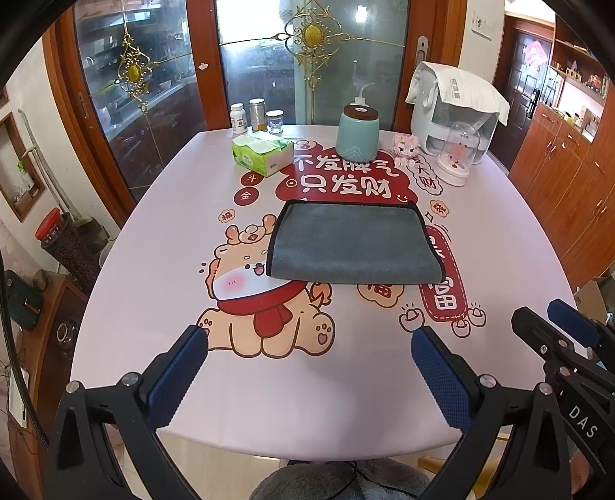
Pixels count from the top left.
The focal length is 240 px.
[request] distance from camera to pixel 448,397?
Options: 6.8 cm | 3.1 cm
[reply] 6.8 cm
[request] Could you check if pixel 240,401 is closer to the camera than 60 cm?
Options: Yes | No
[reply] Yes
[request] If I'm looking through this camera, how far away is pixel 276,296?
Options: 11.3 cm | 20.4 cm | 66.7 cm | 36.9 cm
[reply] 36.9 cm
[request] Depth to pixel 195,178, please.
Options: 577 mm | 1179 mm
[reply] 577 mm
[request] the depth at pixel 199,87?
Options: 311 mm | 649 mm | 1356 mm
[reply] 649 mm
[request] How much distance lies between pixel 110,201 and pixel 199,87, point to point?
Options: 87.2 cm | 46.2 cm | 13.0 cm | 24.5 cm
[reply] 87.2 cm
